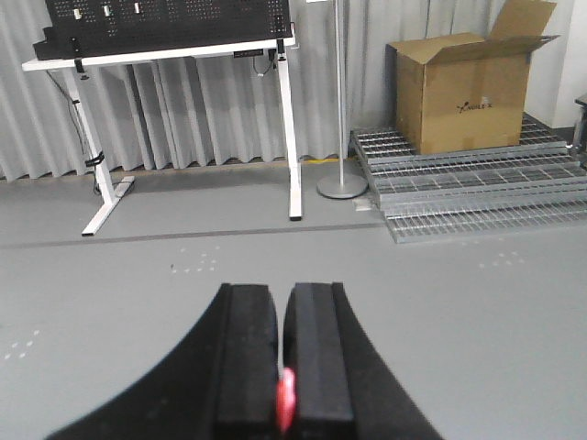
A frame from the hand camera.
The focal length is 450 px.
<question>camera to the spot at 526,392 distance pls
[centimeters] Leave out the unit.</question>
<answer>124.4</answer>
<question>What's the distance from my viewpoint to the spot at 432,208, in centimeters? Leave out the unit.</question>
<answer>207.0</answer>
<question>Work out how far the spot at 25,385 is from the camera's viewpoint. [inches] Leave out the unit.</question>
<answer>56.0</answer>
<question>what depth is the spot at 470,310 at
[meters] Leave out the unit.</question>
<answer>1.543</answer>
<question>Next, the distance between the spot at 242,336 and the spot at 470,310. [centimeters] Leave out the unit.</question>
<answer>161.5</answer>
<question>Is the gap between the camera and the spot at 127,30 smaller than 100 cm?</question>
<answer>no</answer>
